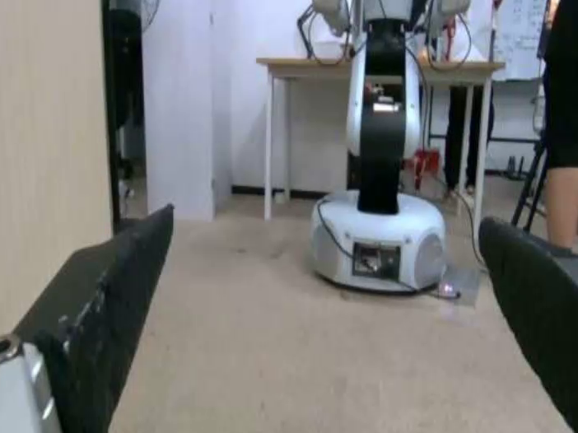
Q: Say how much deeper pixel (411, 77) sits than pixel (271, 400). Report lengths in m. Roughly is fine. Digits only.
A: 0.6
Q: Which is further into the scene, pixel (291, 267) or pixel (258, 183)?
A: pixel (258, 183)
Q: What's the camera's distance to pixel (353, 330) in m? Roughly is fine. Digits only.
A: 1.2
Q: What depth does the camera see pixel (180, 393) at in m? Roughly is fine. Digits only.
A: 0.9
